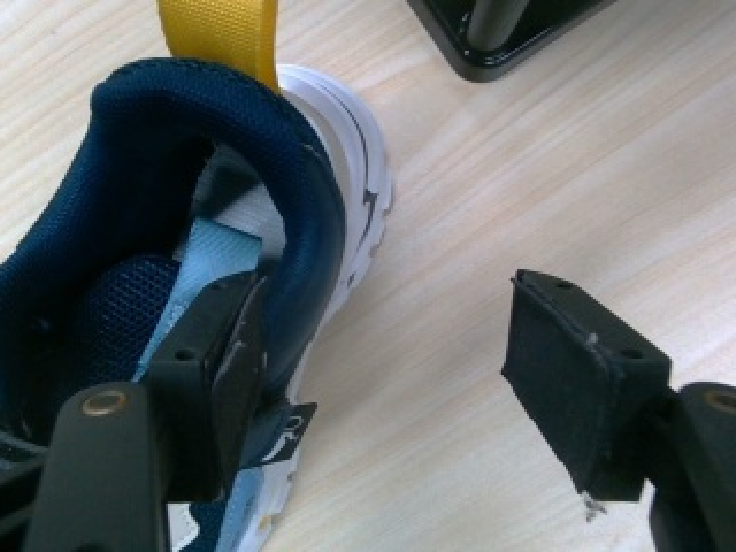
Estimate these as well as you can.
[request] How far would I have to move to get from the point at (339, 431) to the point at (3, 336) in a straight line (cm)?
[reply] ~12.0 centimeters.
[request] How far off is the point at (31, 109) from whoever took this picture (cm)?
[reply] ~19.3 centimeters.
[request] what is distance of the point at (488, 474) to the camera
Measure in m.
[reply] ~0.194 meters.
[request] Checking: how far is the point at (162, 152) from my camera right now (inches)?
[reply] ~4.7 inches.
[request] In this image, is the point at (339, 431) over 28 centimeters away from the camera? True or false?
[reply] False.
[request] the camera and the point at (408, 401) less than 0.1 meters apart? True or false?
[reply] False.
